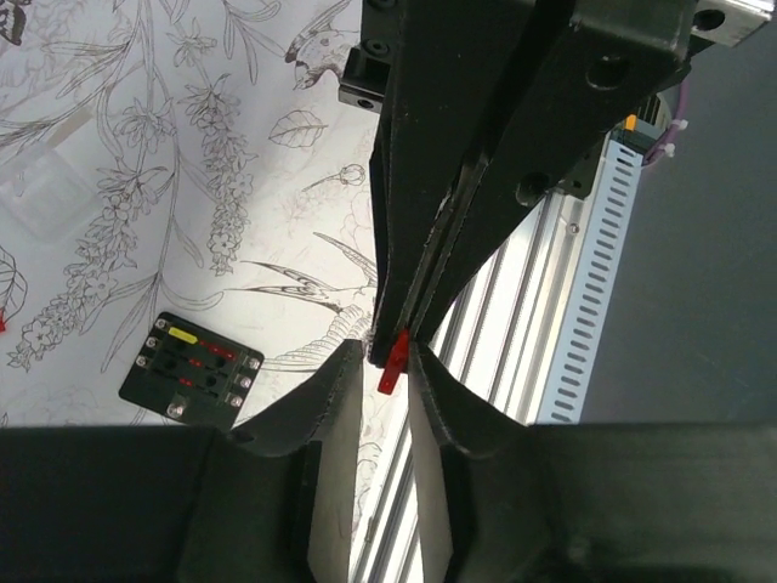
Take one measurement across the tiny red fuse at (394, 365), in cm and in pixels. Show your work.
Physical size ~ 2.1 cm
Opposite edges: (385, 394), (407, 331)
Apparent size = sqrt((407 - 385)**2 + (394 - 331)**2) = 67 px
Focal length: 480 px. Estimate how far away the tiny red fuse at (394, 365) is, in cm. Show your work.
Distance from the camera = focal length * physical size / apparent size = 480 * 2.1 / 67 = 15.0 cm
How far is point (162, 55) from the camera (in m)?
0.386
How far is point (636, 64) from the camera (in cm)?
8.4
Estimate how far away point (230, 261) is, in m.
0.376
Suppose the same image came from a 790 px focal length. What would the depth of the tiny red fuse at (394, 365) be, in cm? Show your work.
Distance from the camera = focal length * physical size / apparent size = 790 * 2.1 / 67 = 24.8 cm
